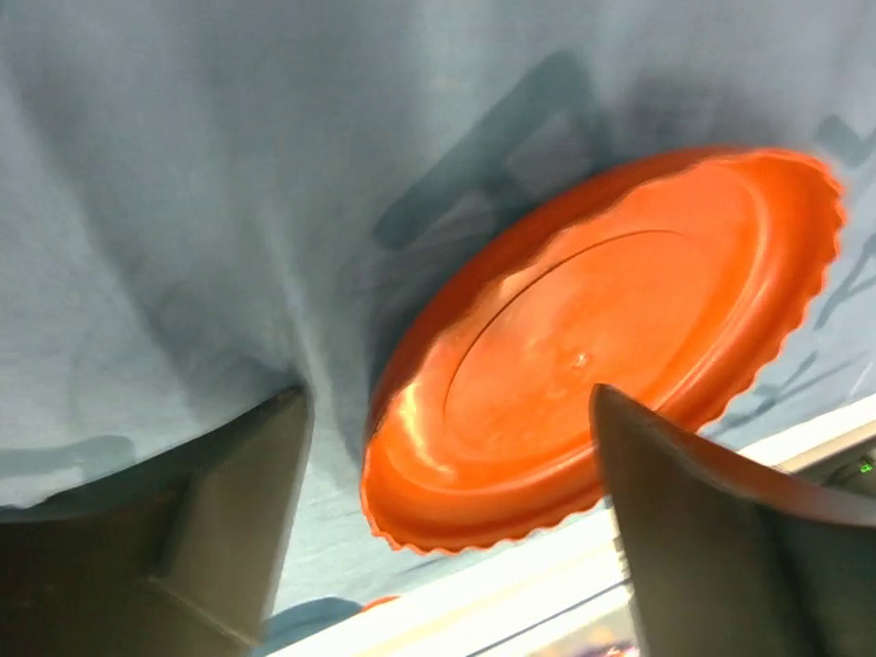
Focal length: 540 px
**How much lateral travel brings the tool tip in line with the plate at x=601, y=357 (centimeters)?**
right 5.4

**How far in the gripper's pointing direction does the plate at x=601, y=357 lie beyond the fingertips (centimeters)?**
3.3

